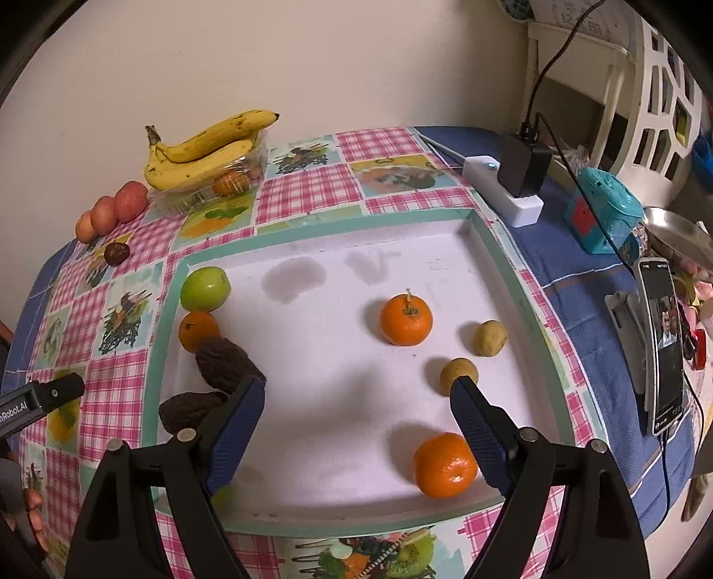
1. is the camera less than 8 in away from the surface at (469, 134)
No
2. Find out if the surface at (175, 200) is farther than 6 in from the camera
Yes
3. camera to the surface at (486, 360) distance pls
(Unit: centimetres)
Its depth is about 17.6 cm.
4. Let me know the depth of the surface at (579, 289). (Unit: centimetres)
It's about 19.7 cm away.
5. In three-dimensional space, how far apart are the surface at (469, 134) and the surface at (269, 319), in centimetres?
47.4 cm
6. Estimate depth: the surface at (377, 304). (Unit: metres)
Its depth is about 0.210 m.
